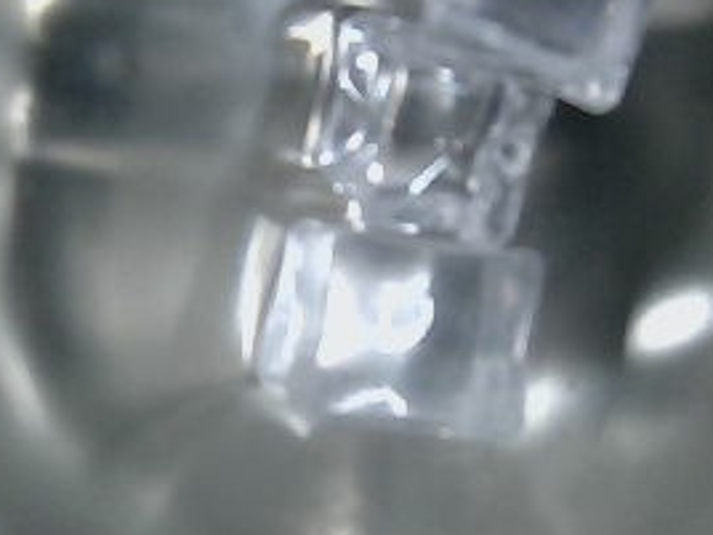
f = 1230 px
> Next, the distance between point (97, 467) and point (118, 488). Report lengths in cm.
0.4
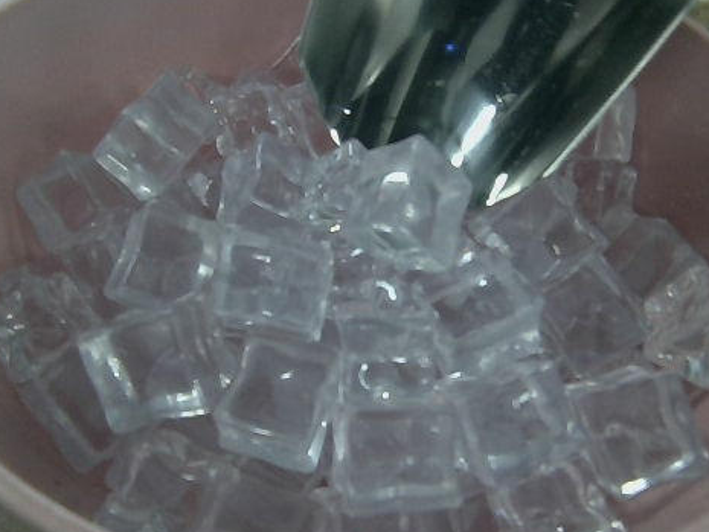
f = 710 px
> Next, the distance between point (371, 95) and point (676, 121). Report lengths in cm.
8.5
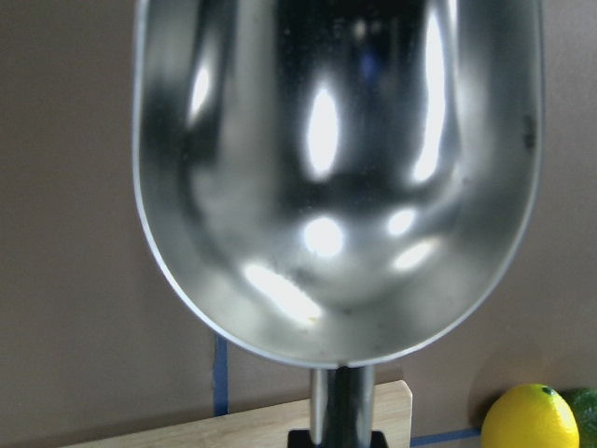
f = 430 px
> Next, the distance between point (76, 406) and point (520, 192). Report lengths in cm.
28.8
